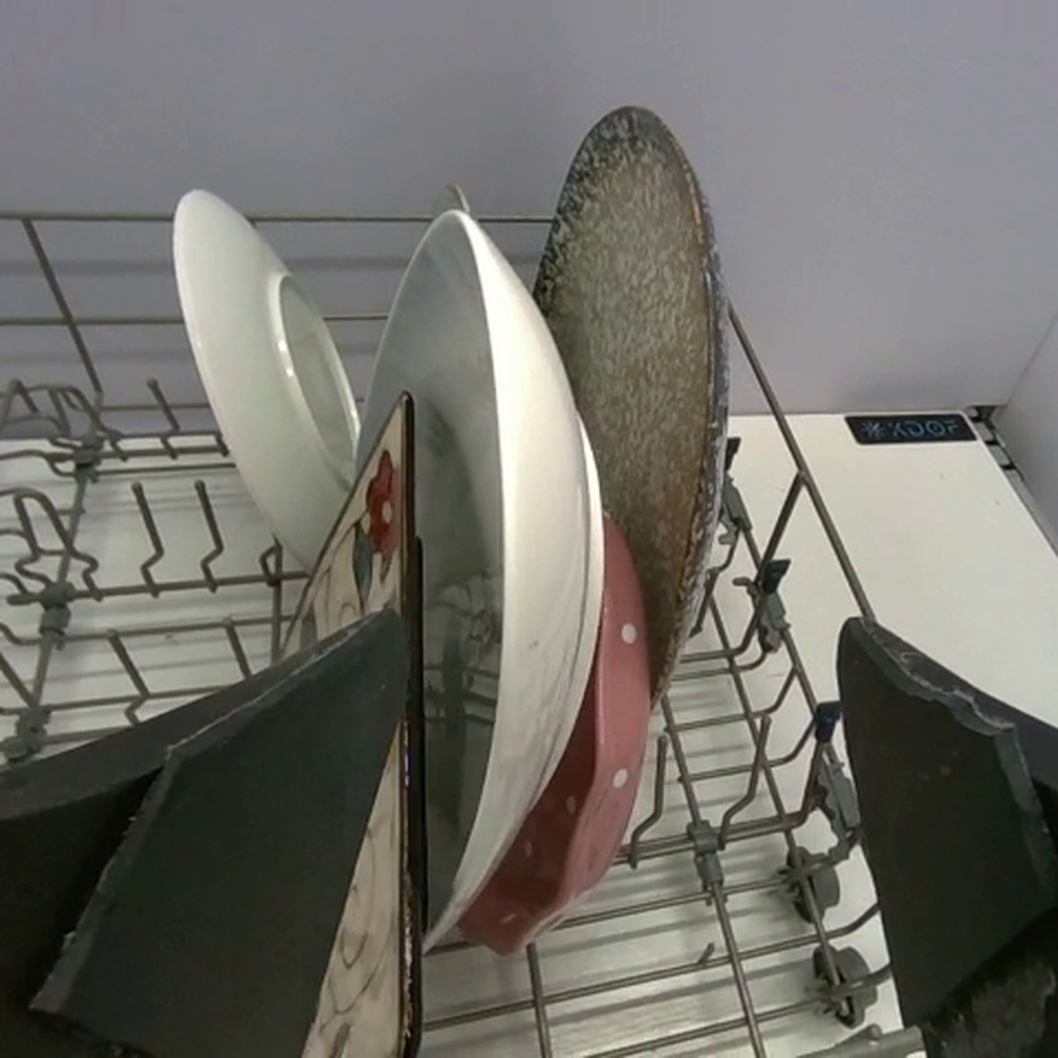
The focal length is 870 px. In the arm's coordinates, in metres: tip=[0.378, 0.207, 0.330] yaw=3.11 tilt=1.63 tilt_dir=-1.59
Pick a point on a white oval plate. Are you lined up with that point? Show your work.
White oval plate: pixel (505, 472)
Going straight down, the gripper lands at: (558, 1049)
Gap right in the image ≈ -0.023 m
Gap up in the image ≈ 0.032 m
Image right, in the arm's axes = (cos(yaw), sin(yaw)) = (cos(3.11), sin(3.11)) = (-1.000, 0.032)
Image up, in the arm's axes = (-sin(yaw), cos(yaw)) = (-0.032, -1.000)
Move = gap right × image right + gap up × image up = -0.023 × (-1.000, 0.032) + 0.032 × (-0.032, -1.000) = (0.022, -0.033) m
Goal = tip + move = (0.378, 0.207) + (0.022, -0.033) = (0.400, 0.174) m
Length of the move = √(0.022² + (-0.033)²) = 0.040 m
Lined up (within 0.02 m)? 0.040 ≥ 0.02, so no
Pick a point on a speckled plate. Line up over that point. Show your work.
Speckled plate: pixel (627, 296)
Going straight down, the gripper lands at: (558, 1049)
Gap right in the image ≈ 0.002 m
Gap up in the image ≈ 0.244 m
Image right, in the arm's axes = (cos(yaw), sin(yaw)) = (cos(3.11), sin(3.11)) = (-1.000, 0.032)
Image up, in the arm's axes = (-sin(yaw), cos(yaw)) = (-0.032, -1.000)
Move = gap right × image right + gap up × image up = 0.002 × (-1.000, 0.032) + 0.244 × (-0.032, -1.000) = (-0.010, -0.244) m
Goal = tip + move = (0.378, 0.207) + (-0.010, -0.244) = (0.368, -0.037) m
Length of the move = √((-0.010)² + (-0.244)²) = 0.244 m
Lined up to begin with (within 0.02 m)? 0.244 ≥ 0.02, so no
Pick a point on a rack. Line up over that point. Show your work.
Rack: pixel (117, 578)
Going straight down, the gripper lands at: (558, 1049)
Gap right in the image ≈ -0.264 m
Gap up in the image ≈ 0.218 m
Image right, in the arm's axes = (cos(yaw), sin(yaw)) = (cos(3.11), sin(3.11)) = (-1.000, 0.032)
Image up, in the arm's axes = (-sin(yaw), cos(yaw)) = (-0.032, -1.000)
Move = gap right × image right + gap up × image up = -0.264 × (-1.000, 0.032) + 0.218 × (-0.032, -1.000) = (0.257, -0.226) m
Goal = tip + move = (0.378, 0.207) + (0.257, -0.226) = (0.635, -0.019) m
Length of the move = √(0.257² + (-0.226)²) = 0.342 m
Lined up to begin with (within 0.02 m)? 0.342 ≥ 0.02, so no
